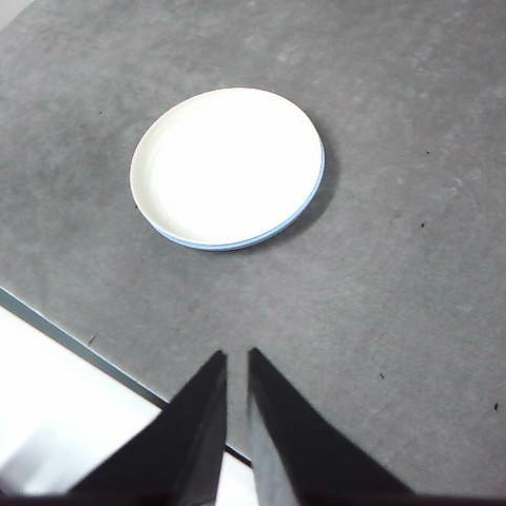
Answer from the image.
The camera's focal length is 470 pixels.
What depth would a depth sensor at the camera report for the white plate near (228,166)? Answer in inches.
20 in
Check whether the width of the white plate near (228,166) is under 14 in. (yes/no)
yes
